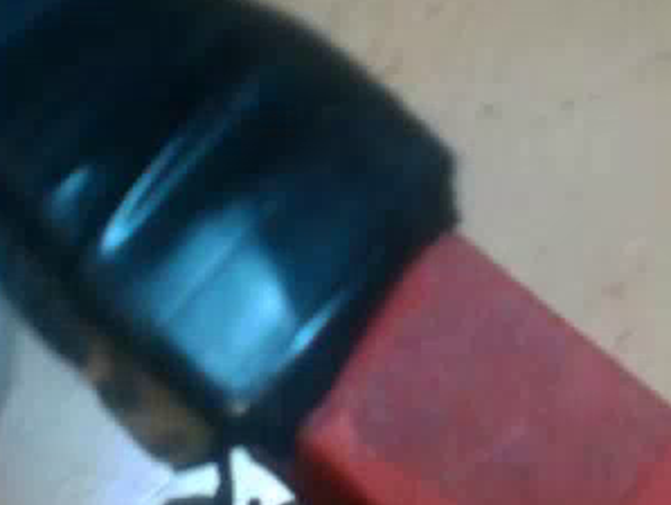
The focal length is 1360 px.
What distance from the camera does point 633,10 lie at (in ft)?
1.101

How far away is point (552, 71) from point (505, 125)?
0.018 m

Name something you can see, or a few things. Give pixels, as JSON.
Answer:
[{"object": "handle", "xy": [142, 156]}]

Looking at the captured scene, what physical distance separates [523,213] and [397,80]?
4.2 cm

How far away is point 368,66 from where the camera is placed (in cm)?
31.5

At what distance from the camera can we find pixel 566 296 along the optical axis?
31.2 cm

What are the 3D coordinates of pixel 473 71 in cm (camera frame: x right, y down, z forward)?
(3.2, -4.2, 32.1)

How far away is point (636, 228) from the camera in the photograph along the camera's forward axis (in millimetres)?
321

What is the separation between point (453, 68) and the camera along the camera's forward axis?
32.0 centimetres

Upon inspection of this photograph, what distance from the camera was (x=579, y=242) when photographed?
1.039 feet

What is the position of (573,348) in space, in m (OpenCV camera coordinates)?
(0.016, 0.007, 0.098)

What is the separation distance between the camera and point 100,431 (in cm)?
27.9

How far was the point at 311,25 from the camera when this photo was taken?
0.314 metres
